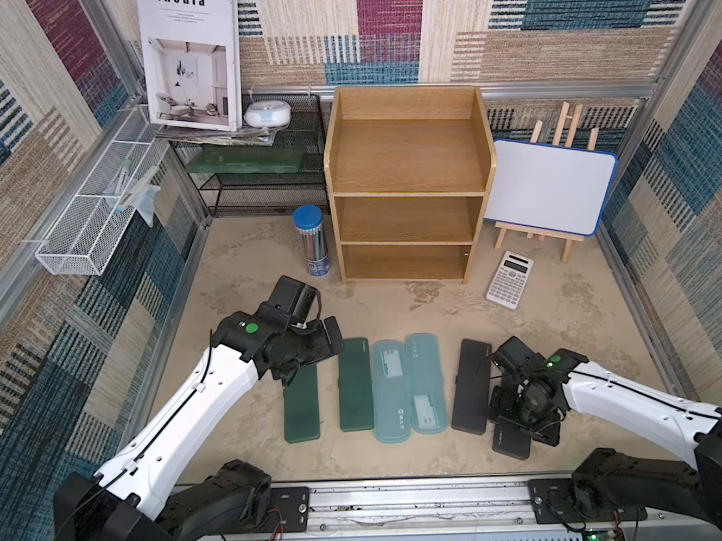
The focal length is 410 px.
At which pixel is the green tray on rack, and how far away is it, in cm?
(210, 159), 100.8 cm
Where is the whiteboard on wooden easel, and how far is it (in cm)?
(559, 190), 101.1 cm
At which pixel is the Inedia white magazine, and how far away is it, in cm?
(192, 46), 79.3 cm
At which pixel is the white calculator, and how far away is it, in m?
(508, 286), 1.042 m
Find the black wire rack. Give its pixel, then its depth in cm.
(291, 173), 95.9 cm
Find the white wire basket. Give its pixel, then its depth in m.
(78, 243), 0.709 m
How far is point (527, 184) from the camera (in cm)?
100.1
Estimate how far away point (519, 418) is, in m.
0.75
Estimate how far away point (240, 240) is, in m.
1.17
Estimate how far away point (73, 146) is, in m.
0.77
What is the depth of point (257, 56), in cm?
90.5
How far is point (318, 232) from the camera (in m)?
0.96
